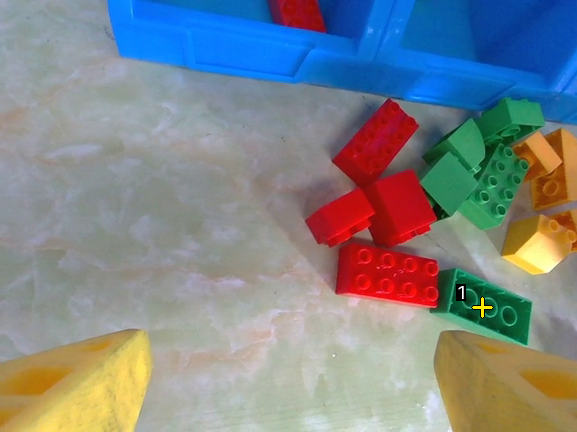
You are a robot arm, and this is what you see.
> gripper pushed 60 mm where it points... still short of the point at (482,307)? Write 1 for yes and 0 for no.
1
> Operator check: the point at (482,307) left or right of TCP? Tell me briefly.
Going by the photo, right.
